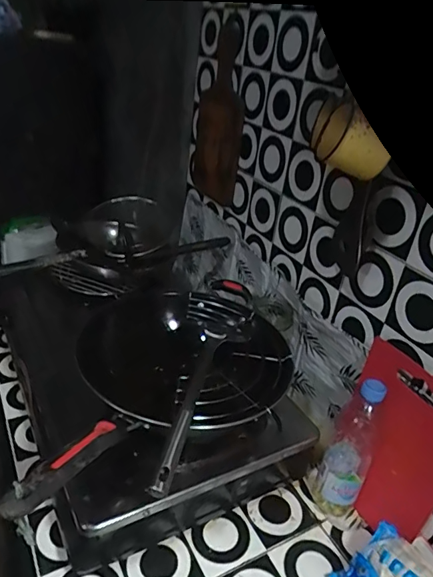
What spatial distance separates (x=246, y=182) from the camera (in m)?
1.019

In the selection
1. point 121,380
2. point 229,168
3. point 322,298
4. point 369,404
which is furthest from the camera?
point 229,168

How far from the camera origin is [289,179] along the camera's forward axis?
87.7cm

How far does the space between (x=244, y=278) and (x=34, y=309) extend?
483 mm

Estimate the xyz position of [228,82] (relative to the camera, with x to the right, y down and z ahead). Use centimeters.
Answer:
(2.8, -46.4, 103.4)

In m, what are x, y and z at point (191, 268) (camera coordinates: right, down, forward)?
(-0.072, -0.059, 1.334)

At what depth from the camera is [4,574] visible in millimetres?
1451

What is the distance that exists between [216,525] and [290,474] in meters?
0.145

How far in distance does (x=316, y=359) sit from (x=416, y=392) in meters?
0.231

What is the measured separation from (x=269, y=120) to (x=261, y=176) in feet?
0.365

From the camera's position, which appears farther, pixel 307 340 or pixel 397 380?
pixel 307 340

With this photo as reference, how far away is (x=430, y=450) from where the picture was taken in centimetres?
63.9

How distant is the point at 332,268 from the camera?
79.7cm

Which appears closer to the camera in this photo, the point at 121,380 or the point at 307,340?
the point at 121,380

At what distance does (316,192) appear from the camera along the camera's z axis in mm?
819

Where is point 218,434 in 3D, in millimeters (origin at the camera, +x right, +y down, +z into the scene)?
(3, 217, 683)

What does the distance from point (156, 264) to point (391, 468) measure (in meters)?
0.617

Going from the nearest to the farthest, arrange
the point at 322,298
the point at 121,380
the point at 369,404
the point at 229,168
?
the point at 369,404, the point at 121,380, the point at 322,298, the point at 229,168

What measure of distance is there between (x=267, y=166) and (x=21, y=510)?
2.434 feet

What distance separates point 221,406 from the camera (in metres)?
0.598

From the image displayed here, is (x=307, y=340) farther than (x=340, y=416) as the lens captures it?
Yes

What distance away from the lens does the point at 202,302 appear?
84.0 cm

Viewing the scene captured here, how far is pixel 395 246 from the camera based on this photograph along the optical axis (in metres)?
0.672
